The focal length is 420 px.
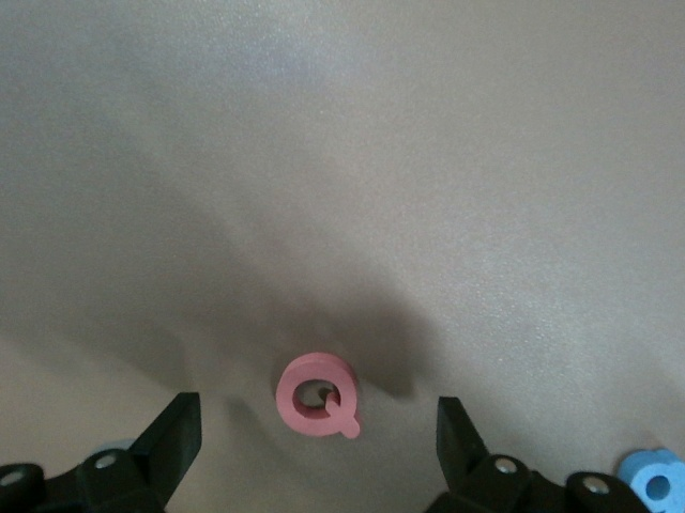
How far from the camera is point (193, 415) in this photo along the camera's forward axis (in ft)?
0.471

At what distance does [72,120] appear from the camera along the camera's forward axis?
148 mm

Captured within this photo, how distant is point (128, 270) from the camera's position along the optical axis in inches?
6.20

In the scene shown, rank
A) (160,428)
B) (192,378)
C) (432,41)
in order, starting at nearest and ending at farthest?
1. (160,428)
2. (432,41)
3. (192,378)

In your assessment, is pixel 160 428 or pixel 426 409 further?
pixel 426 409

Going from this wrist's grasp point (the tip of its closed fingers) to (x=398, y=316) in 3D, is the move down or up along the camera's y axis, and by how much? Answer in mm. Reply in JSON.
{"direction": "up", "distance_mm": 40}

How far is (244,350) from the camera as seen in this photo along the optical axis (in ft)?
0.538

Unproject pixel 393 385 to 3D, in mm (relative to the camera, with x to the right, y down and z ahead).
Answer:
(19, 50, 168)

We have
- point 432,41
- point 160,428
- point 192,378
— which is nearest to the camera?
point 160,428

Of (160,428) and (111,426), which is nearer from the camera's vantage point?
(160,428)

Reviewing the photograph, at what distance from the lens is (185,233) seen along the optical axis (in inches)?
6.12

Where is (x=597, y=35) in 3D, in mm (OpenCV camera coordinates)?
(89, -80, 145)

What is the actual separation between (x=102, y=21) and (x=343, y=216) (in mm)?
107

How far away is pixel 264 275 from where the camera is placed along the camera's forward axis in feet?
0.520

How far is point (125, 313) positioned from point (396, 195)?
114mm

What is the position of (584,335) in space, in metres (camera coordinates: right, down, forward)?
(0.096, 0.030, 0.165)

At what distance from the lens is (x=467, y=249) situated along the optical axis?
6.22 inches

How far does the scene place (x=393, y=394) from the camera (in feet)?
0.552

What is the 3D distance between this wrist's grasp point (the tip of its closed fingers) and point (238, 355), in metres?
0.041

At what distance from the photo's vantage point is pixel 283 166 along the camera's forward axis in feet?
0.497

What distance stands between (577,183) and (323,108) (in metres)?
0.098

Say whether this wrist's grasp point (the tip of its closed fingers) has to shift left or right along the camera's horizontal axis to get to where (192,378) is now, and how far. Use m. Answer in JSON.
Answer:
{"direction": "left", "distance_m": 0.051}

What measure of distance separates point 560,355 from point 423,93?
4.56 inches

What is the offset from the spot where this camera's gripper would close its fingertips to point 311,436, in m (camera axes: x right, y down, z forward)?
(-0.004, 0.011, 0.007)

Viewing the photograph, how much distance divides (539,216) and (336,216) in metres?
0.077

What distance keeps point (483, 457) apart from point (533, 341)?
67 mm
